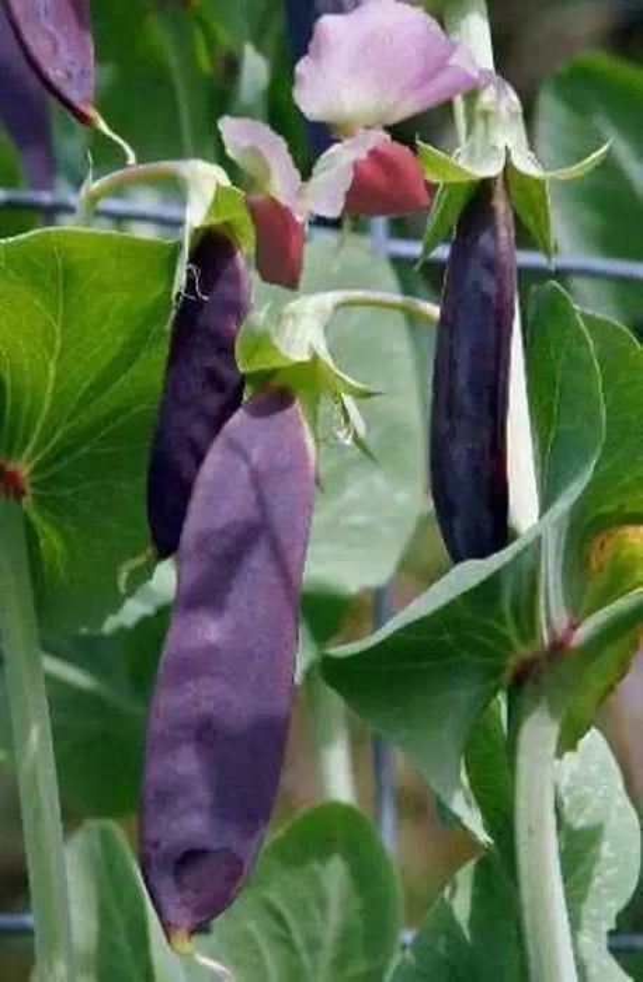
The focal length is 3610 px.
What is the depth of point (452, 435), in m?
0.510
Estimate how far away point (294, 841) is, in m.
0.600
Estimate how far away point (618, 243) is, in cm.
75.5
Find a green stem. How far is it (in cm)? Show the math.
Pixel: (330, 741)
Endpoints: (313, 668), (343, 800)
Size in the image = √((343 − 313)² + (800 − 668)²) = 135 px
Actual size ≈ 2.6 cm
Distance from the camera = focal length × actual size ÷ size in the image = 3610 × 2.6 ÷ 135 = 69.5 cm
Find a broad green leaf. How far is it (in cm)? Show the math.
Pixel: (479, 595)
Endpoints: (407, 751), (584, 330)
Size in the image = √((584 − 407)² + (751 − 330)²) = 457 px
Actual size ≈ 6.8 cm
Distance from the camera = focal length × actual size ÷ size in the image = 3610 × 6.8 ÷ 457 = 53.7 cm
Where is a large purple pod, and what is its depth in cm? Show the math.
Pixel: (228, 667)
Endpoints: (181, 940), (274, 389)
Size in the image = √((274 − 181)² + (940 − 389)²) = 559 px
Actual size ≈ 7.6 cm
Distance from the camera = focal length × actual size ÷ size in the image = 3610 × 7.6 ÷ 559 = 49.1 cm
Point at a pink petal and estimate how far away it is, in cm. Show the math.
Pixel: (261, 157)
Endpoints: (226, 117), (296, 201)
Size in the image = √((296 − 226)² + (201 − 117)²) = 109 px
Actual size ≈ 1.5 cm
Distance from the camera = focal length × actual size ÷ size in the image = 3610 × 1.5 ÷ 109 = 49.7 cm
